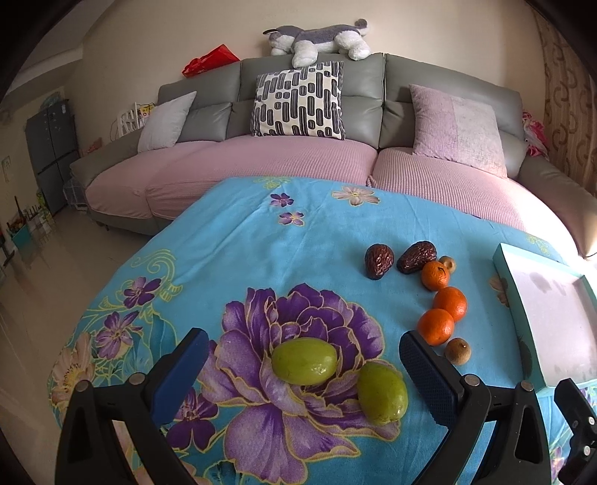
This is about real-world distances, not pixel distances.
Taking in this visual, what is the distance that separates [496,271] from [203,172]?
0.758 metres

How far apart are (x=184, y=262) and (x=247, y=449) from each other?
22.8 cm

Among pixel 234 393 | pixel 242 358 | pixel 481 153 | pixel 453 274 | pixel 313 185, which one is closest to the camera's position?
pixel 234 393

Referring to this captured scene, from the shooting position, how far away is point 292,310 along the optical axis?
8.66 inches

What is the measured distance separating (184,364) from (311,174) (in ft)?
1.727

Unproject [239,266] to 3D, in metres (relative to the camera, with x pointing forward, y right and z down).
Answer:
(0.267, -0.076, 0.004)

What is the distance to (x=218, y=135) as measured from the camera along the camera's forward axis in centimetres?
104.8

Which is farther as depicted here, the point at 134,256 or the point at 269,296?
the point at 134,256

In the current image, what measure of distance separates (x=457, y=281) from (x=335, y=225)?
18.9 centimetres

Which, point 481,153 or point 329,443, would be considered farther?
point 481,153

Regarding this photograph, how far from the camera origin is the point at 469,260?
273 mm

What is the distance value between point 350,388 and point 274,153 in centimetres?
64.7

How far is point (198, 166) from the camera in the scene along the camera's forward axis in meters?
0.642

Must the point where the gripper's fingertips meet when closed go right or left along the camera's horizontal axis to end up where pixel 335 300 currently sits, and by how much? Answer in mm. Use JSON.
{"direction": "right", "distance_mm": 34}

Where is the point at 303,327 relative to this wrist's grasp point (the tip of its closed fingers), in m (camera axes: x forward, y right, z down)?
(0.076, 0.001, 0.025)

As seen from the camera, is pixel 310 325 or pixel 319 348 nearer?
pixel 319 348

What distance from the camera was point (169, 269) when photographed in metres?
0.258

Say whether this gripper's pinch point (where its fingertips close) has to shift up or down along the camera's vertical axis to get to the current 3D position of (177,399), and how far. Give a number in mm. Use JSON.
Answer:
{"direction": "down", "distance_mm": 18}

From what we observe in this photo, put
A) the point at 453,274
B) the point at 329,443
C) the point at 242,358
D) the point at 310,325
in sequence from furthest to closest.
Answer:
the point at 453,274
the point at 310,325
the point at 242,358
the point at 329,443

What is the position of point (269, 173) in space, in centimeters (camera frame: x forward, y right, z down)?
(54.8, -8.3, -22.9)

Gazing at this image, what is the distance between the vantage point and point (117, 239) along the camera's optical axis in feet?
3.605

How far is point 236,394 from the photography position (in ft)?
0.515

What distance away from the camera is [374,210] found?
0.367 metres

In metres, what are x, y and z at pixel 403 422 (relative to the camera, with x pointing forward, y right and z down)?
(0.136, 0.080, 0.126)

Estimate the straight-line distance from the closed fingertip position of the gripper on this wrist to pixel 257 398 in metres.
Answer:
0.083

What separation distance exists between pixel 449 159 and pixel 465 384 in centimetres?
83.7

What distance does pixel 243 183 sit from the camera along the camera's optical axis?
0.448 m
